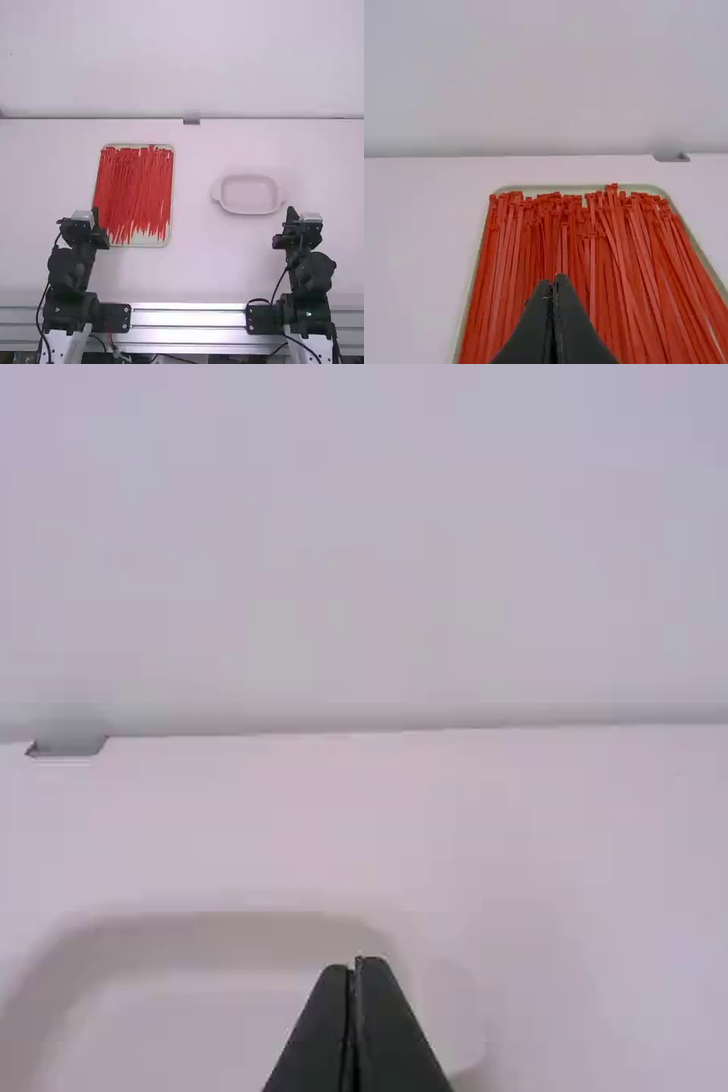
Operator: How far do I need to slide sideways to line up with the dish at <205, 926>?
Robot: left: 7.9 cm
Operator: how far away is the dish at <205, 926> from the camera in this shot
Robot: 33.8 cm
